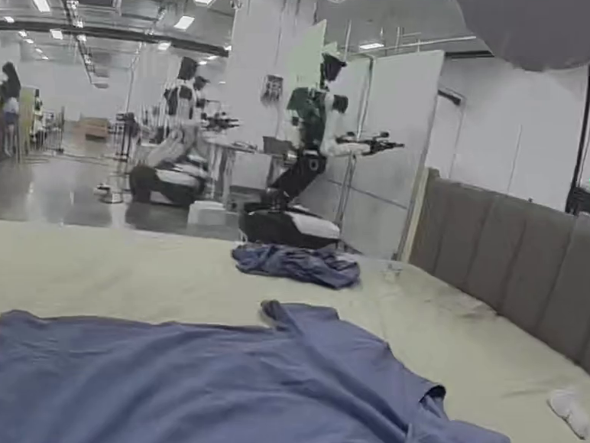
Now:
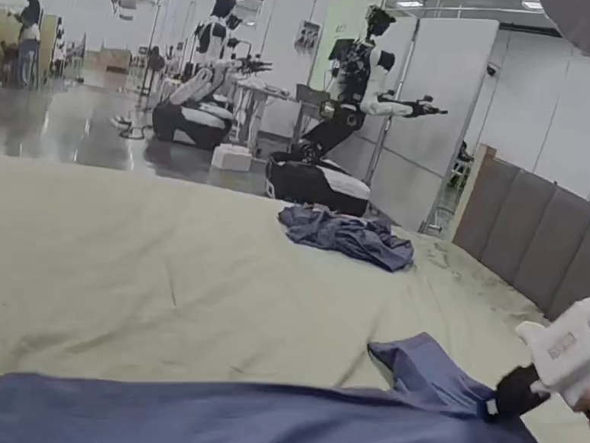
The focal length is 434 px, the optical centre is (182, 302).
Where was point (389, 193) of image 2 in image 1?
[358, 230]
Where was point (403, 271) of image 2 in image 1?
[348, 289]
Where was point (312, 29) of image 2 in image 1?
[276, 82]
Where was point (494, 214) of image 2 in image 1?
[442, 230]
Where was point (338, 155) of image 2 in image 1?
[306, 200]
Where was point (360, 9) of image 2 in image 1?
[315, 57]
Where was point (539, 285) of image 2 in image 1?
[488, 286]
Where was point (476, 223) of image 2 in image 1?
[427, 241]
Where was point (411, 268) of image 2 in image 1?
[357, 285]
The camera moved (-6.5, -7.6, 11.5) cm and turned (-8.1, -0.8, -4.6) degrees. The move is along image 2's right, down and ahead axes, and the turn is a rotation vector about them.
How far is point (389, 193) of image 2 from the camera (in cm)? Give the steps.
In image 1: (358, 230)
Lens distortion: too large to triangulate
Depth ≈ 328.3 cm
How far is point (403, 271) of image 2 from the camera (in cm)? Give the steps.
In image 1: (348, 289)
Lens distortion: too large to triangulate
Depth ≈ 91.7 cm
